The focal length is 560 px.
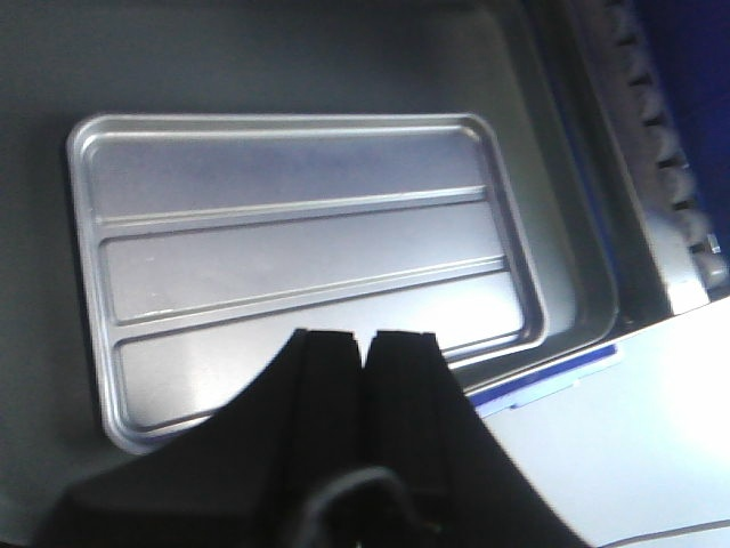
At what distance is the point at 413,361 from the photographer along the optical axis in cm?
9.9

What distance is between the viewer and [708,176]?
16.14 inches

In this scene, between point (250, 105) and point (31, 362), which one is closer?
point (31, 362)

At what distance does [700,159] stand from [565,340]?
19.5cm

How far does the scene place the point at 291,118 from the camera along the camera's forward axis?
0.923ft

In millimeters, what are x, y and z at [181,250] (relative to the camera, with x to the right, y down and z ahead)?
(-74, 0, 245)

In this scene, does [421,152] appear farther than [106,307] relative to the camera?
Yes

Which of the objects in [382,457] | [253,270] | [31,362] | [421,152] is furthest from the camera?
[421,152]

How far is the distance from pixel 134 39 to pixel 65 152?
65 millimetres

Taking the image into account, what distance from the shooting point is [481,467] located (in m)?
0.072

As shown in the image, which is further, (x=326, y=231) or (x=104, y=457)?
(x=326, y=231)

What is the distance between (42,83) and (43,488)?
0.530ft

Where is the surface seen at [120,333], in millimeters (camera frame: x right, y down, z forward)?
(-92, 33, 224)

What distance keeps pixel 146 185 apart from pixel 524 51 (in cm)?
26.5

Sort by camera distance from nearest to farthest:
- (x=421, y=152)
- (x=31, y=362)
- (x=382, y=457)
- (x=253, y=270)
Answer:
(x=382, y=457), (x=31, y=362), (x=253, y=270), (x=421, y=152)

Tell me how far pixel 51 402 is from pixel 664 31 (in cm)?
45.5

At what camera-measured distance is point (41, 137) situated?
0.235 metres

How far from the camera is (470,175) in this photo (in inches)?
13.01

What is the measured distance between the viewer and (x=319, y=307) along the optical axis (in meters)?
0.268

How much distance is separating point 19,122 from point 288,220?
4.67 inches

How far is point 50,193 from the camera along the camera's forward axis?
0.231 meters

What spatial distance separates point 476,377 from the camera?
0.954 feet

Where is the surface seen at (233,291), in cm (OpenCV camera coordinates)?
(-5.3, 1.9, 25.0)
